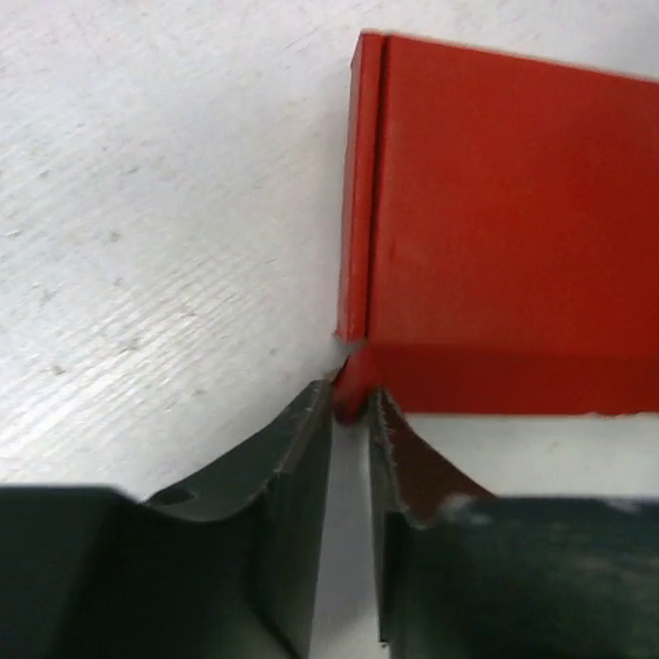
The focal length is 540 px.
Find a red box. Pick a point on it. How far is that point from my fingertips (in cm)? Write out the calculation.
Where the fingertips would meet: pixel (348, 398), depth: about 14.9 cm
Red box: pixel (553, 223), depth: about 15.0 cm
Forward = object depth - fingertip depth = 15.0 - 14.9 = 0.1 cm
Right of the fingertips: about 5.7 cm
Down from the fingertips: about -4.8 cm
Distance = sqrt(forward^2 + right^2 + down^2) = sqrt(0.1^2 + 5.7^2 + (-4.8)^2) = 7.5 cm
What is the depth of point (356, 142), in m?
0.144
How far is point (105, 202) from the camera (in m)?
0.151
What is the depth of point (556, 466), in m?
0.175
